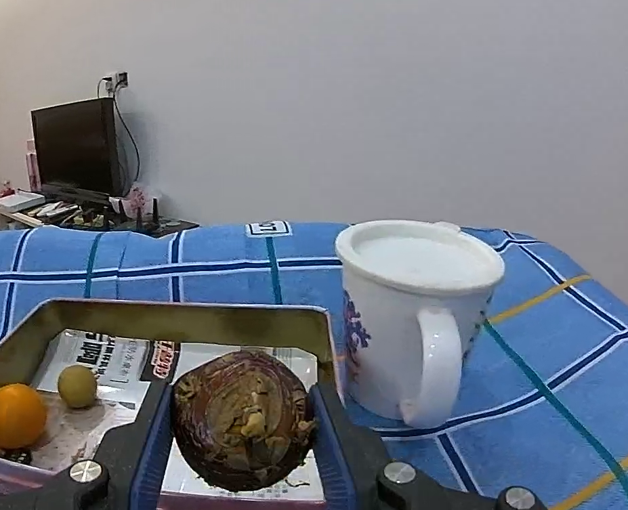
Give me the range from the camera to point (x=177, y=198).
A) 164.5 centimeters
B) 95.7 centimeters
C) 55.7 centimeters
A

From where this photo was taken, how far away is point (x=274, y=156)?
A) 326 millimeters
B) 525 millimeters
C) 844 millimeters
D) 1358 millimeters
D

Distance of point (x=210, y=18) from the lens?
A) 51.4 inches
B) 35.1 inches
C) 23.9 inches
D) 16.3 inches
A

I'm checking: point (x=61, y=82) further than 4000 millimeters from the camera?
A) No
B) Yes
A

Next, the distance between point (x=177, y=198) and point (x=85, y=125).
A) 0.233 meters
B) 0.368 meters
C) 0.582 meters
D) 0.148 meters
C

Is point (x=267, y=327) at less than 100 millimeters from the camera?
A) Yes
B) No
B

